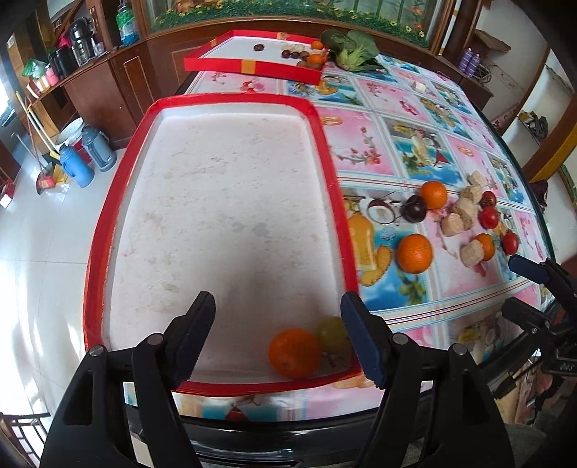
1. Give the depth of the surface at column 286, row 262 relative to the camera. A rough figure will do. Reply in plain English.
The surface at column 286, row 262 sits 18 centimetres from the camera.
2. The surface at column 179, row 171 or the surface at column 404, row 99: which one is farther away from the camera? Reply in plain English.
Of the surface at column 179, row 171 and the surface at column 404, row 99, the one with the larger depth is the surface at column 404, row 99.
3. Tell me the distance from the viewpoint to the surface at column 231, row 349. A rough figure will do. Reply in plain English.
The picture puts the surface at column 231, row 349 at a depth of 14 centimetres.
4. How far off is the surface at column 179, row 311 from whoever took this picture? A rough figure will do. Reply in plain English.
The surface at column 179, row 311 is at a depth of 15 centimetres.
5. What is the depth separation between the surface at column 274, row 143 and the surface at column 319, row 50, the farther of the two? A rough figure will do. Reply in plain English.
In this image, the surface at column 319, row 50 is behind the surface at column 274, row 143 by roughly 15 centimetres.
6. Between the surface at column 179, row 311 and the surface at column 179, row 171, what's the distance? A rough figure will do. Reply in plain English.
The estimated distance from the surface at column 179, row 171 to the surface at column 179, row 311 is 14 centimetres.
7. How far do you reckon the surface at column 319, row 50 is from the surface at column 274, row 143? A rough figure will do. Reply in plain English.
The surface at column 319, row 50 and the surface at column 274, row 143 are 39 centimetres apart.
